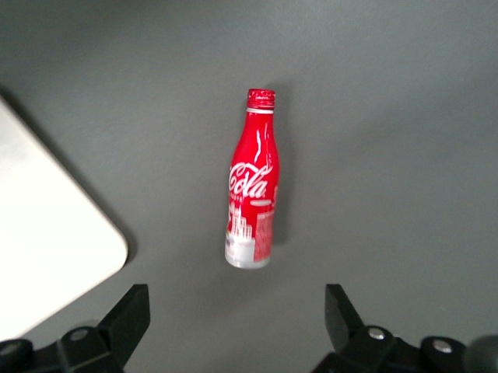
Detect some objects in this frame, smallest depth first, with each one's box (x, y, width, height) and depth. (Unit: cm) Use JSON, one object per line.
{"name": "red coca-cola bottle", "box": [225, 89, 54, 180], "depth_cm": 28.2}
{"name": "white rectangular board", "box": [0, 98, 128, 243], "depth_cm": 37.5}

